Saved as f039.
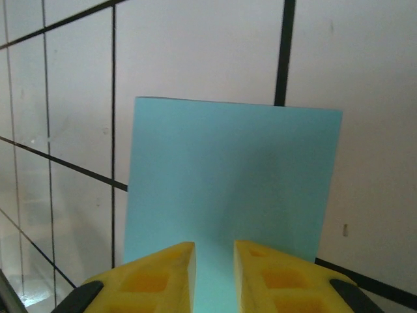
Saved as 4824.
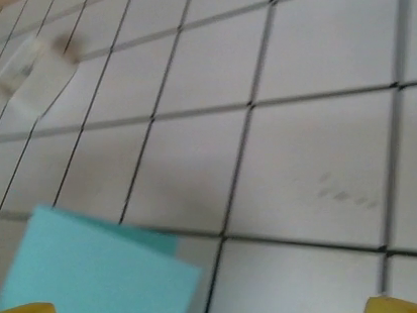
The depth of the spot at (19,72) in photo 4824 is 19.2 inches.
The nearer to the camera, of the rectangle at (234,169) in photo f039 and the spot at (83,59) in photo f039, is the rectangle at (234,169) in photo f039.
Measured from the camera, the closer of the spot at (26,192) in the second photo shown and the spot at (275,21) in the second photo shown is the spot at (275,21) in the second photo shown.
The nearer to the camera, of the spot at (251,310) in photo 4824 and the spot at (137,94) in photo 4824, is the spot at (251,310) in photo 4824.
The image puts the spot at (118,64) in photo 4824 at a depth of 16.7 inches.
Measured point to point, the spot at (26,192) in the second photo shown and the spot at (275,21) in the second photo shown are 11.9 inches apart.
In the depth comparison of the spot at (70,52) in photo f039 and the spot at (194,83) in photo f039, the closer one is the spot at (194,83) in photo f039.
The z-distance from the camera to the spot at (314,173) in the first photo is 3.0 inches.
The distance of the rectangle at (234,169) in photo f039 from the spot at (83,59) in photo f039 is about 5.2 inches.
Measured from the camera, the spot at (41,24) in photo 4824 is 23.6 inches away.
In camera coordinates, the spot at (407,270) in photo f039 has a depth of 2.6 inches.
